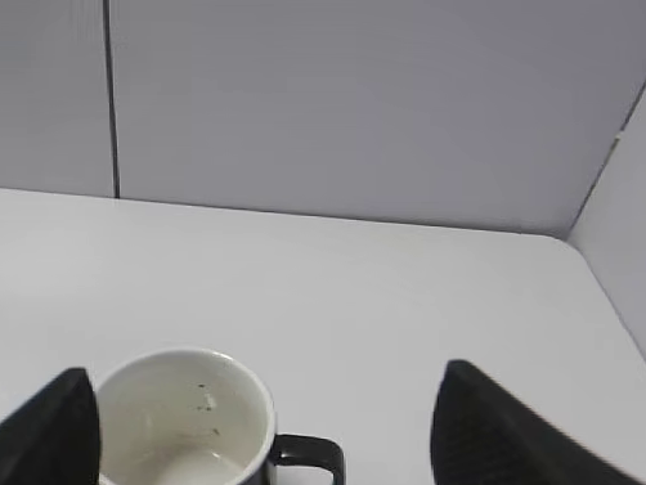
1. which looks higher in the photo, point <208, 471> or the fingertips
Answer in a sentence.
In the photo, the fingertips appear higher than point <208, 471>.
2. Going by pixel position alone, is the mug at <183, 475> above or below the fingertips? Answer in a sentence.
The mug at <183, 475> appears below the fingertips in the picture.
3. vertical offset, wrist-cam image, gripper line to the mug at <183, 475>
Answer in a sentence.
Shift 154 mm down to line up.
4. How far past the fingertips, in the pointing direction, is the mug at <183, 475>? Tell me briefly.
About 161 mm, forward only.
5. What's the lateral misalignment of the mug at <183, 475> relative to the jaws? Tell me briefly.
Probably 43 mm left.
